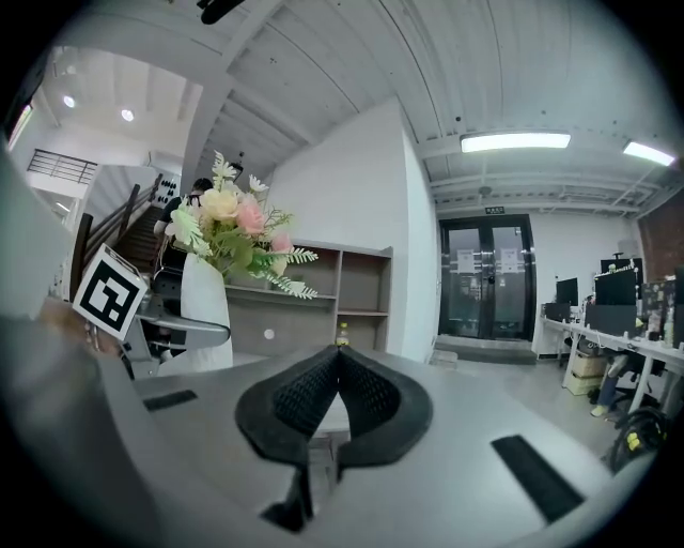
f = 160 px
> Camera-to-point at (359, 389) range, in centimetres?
8.1
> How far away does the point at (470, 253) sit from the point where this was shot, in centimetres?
281.4
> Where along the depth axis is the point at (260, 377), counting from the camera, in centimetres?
6.3
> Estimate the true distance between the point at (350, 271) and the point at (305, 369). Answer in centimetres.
79.8
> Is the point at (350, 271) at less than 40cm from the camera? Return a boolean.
False
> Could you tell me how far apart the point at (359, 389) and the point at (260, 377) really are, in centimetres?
5.5
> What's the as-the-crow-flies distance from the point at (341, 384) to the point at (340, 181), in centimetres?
150.8
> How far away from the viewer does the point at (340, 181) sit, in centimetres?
133.5
